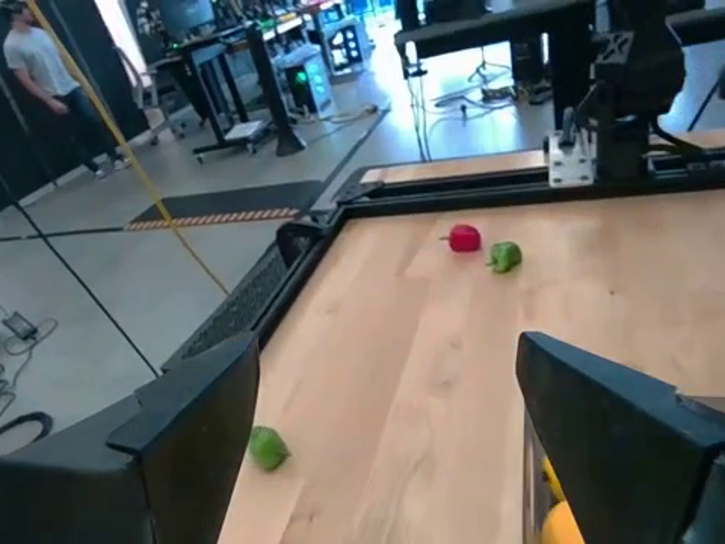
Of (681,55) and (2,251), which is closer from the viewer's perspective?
(681,55)

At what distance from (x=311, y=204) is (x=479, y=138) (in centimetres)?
125.0

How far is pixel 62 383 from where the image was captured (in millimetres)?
2071

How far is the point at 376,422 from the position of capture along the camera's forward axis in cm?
39.8

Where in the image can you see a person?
(43, 68)

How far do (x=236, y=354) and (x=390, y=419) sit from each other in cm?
32.8

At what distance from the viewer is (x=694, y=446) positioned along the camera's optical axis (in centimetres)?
6.1

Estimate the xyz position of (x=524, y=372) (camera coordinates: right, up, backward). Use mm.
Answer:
(35, -22, -106)

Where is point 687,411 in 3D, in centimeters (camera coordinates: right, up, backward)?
(4.6, -2.0, -7.0)

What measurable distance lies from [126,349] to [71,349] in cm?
34.7

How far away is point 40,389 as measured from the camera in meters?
2.068

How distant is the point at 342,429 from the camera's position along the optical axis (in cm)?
39.9

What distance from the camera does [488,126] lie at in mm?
3494

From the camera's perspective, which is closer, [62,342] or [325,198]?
[62,342]

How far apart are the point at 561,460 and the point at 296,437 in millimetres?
342

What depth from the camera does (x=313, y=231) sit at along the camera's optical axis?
667mm

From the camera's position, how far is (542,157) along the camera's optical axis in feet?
2.398

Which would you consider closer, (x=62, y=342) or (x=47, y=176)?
(x=62, y=342)
